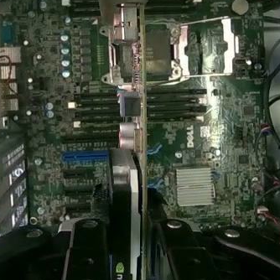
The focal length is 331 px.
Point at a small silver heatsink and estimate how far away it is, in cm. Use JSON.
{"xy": [192, 185], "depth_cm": 38.6}
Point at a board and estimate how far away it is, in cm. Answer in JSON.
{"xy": [222, 121], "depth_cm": 39.1}
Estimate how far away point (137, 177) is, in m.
0.137
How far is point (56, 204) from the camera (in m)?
0.388
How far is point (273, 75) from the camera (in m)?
0.366
